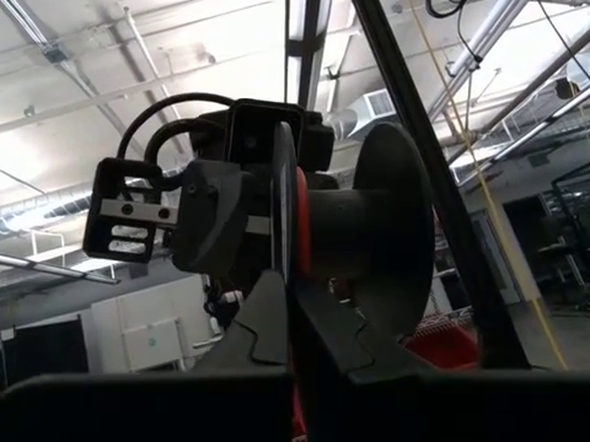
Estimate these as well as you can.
- If I'm looking through this camera, how far away is the surface at x=321, y=37?
[A] 92 cm [B] 43 cm [C] 197 cm
- [C]
- Does the surface at x=207, y=39 appear deeper in the image than the surface at x=51, y=365?
[A] No [B] Yes
- [A]
- Depth reading at the surface at x=529, y=38?
[A] 374 cm [B] 857 cm [C] 247 cm [D] 566 cm
- [A]
- By how much does the camera's distance to the surface at x=499, y=134 exceed its distance to the surface at x=95, y=97?
[A] 163 cm [B] 241 cm
- [B]
- Tell me the distance between the surface at x=95, y=97 and the surface at x=529, y=38.
[A] 186 cm [B] 377 cm
- [B]
